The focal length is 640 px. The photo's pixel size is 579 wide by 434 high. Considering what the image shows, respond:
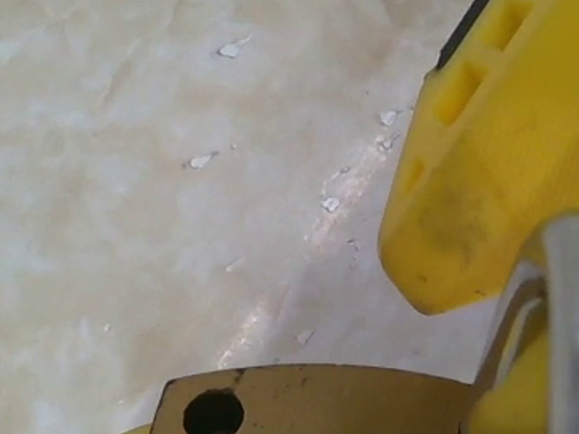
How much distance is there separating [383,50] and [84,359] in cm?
17.7

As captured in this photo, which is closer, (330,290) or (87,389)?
(87,389)

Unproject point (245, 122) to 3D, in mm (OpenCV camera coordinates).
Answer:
(-18, -38, 264)

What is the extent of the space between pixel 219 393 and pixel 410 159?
45 millimetres

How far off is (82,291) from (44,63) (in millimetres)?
93

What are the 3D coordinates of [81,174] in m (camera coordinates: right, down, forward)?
(-0.079, -0.016, 0.250)

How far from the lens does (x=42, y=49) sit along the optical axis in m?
0.262

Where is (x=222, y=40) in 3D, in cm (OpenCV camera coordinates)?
(-2.8, -7.4, 27.3)

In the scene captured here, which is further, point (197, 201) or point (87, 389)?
point (197, 201)

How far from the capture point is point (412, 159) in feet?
0.316

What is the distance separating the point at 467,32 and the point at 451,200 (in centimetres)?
3.1

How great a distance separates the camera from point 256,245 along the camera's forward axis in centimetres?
25.1

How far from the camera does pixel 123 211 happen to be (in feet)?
0.814

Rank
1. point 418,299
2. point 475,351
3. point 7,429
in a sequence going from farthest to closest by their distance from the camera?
1. point 475,351
2. point 7,429
3. point 418,299

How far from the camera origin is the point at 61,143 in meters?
0.253

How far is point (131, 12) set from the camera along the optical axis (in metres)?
0.271

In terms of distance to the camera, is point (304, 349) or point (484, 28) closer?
point (484, 28)

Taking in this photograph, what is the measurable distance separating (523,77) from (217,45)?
20.4cm

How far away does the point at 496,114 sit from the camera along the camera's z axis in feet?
0.283

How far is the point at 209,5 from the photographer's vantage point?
0.908ft

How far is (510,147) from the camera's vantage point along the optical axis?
0.289ft

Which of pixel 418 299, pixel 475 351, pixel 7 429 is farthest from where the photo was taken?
pixel 475 351

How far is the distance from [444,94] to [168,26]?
198 millimetres
